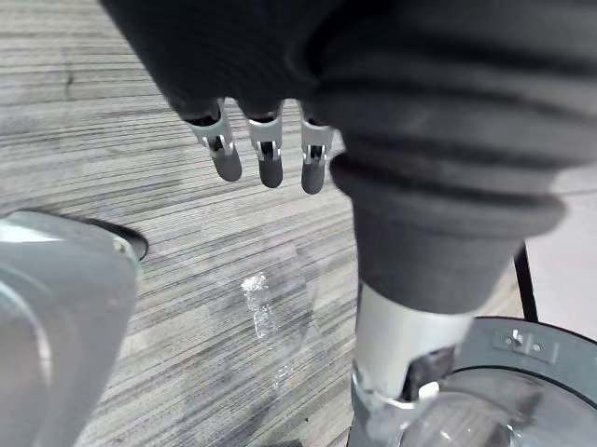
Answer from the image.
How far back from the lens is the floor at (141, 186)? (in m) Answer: About 0.483 m.
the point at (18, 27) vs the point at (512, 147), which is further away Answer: It would be the point at (18, 27).
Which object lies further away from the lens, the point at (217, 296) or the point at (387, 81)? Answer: the point at (217, 296)
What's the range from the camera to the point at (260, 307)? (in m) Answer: The depth is 0.586 m.
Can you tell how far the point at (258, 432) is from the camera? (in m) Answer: 0.575 m, roughly.
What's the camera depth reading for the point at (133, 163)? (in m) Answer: It's roughly 0.477 m from the lens.
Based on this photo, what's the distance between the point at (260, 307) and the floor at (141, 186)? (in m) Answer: My estimate is 0.317 m.
